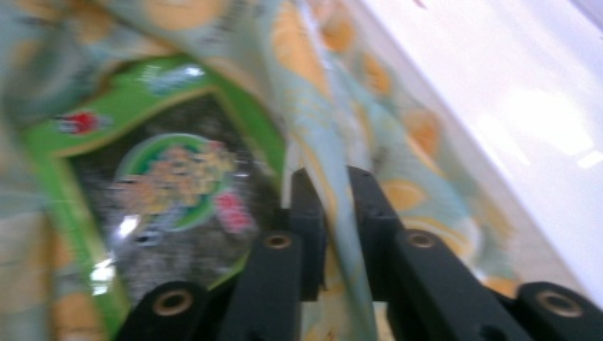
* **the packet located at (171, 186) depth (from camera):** 6 in
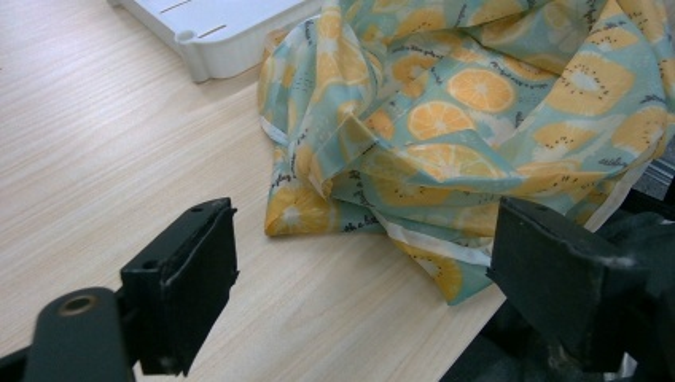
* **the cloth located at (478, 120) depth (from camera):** 10 in
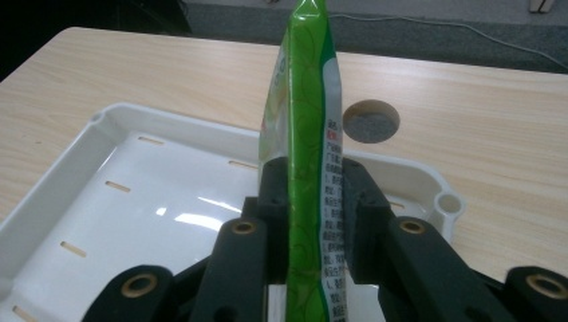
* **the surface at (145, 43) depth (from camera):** 16 in
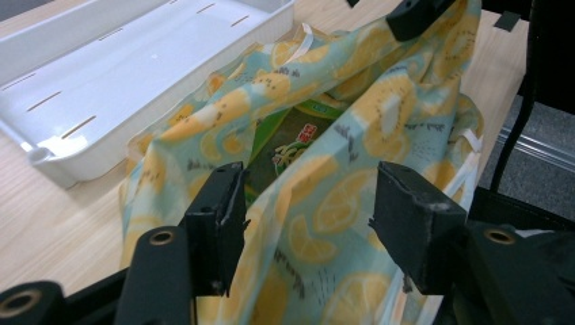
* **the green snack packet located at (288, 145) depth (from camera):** 9 in
